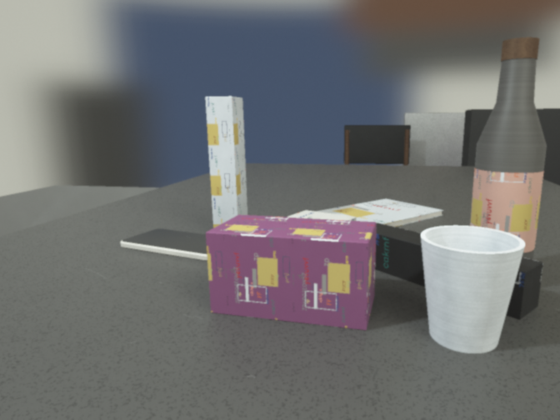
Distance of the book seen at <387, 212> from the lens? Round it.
It's 67 cm away.
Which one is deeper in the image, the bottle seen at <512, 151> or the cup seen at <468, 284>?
That's the bottle.
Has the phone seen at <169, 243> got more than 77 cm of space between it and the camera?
No
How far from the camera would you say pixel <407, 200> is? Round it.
Close to 81 cm.
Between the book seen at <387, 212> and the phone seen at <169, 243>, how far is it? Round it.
35 cm or so.
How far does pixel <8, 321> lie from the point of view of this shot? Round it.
I'd estimate 36 cm.
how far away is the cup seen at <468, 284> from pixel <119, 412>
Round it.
~23 cm
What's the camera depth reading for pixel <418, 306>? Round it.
Estimated at 35 cm.
